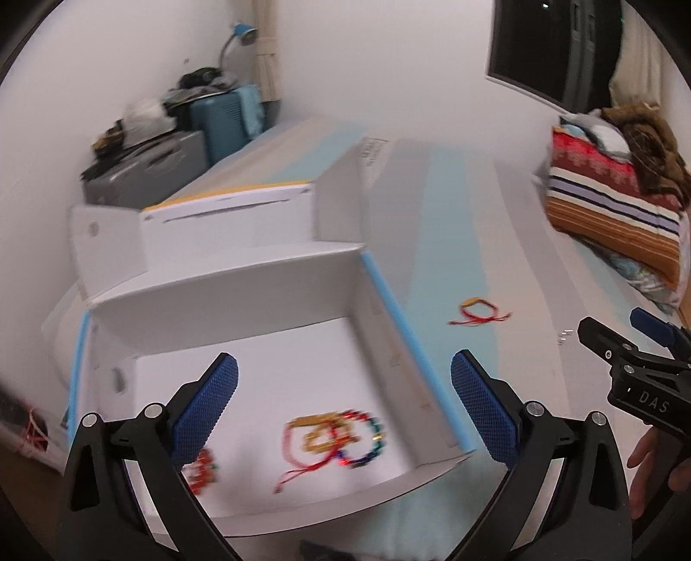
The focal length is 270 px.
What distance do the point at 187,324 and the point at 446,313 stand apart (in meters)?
0.365

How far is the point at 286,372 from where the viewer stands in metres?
0.303

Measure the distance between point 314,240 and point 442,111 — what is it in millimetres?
966

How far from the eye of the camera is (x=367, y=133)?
102.0cm

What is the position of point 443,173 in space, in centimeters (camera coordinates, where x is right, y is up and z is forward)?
(36.0, 39.6, 84.9)

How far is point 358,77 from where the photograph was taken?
0.937 m

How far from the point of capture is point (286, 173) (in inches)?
29.37

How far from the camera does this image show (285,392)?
0.285 m

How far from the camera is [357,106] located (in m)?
1.038

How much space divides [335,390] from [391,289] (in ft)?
0.628

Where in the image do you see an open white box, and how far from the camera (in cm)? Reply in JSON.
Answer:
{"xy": [242, 276], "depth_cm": 25.9}

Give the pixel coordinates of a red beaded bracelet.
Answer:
[201, 470]

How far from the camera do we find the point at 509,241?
588mm

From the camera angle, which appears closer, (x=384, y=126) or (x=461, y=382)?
(x=461, y=382)

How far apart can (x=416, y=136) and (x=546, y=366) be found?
1.104 m

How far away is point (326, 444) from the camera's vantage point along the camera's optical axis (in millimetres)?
245

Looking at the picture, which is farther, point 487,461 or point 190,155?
point 190,155

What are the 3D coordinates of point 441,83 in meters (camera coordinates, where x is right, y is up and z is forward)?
(0.430, 0.880, 0.861)

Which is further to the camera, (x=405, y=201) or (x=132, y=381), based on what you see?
(x=405, y=201)
